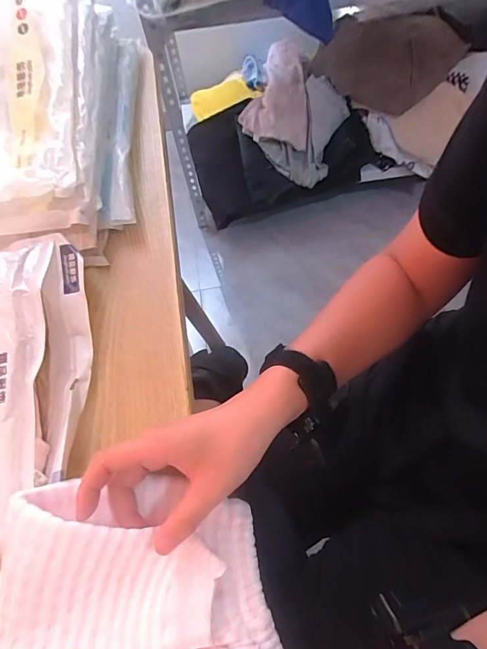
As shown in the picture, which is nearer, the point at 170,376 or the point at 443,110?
the point at 170,376

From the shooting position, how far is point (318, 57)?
1261mm

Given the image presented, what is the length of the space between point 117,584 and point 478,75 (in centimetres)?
144.9

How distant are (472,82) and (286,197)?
582 mm

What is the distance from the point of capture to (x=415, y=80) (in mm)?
1160

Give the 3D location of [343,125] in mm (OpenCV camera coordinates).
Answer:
(288, -529, 1208)

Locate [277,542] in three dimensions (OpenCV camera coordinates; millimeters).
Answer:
(42, 268, 444)

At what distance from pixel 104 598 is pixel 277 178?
117.2 centimetres

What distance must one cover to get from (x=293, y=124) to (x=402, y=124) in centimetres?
30.3

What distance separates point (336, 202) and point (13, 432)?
127.5 centimetres

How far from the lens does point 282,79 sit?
1.253 m

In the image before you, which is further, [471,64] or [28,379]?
[471,64]

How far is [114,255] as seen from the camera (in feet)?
1.472

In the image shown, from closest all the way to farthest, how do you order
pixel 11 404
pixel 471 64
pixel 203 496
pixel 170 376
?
pixel 203 496, pixel 11 404, pixel 170 376, pixel 471 64

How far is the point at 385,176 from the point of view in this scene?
129.6 cm

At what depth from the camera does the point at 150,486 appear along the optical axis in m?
0.309

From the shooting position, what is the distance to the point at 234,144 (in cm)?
124.2

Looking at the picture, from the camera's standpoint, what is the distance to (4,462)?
31.3 centimetres

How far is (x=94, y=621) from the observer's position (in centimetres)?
26.3

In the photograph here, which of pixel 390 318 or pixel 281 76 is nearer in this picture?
pixel 390 318

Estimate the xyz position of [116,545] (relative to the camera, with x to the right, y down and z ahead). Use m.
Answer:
(-0.088, 0.156, 0.264)

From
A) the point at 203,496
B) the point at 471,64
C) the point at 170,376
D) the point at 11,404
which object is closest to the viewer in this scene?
the point at 203,496

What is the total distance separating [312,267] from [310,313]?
0.517ft
